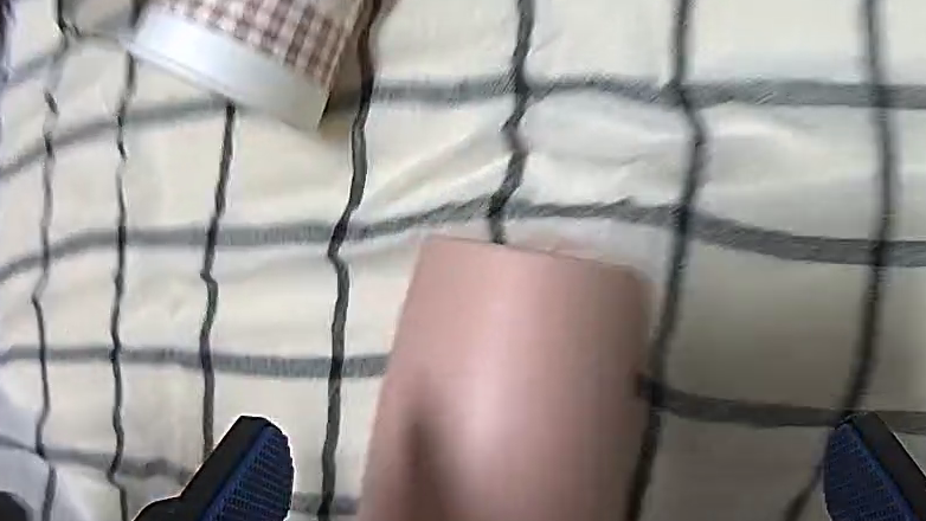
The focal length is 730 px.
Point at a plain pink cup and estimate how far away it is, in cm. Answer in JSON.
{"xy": [500, 455], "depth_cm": 15.8}
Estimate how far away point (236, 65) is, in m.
0.185
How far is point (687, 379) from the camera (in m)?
0.209
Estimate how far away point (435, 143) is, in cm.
23.1
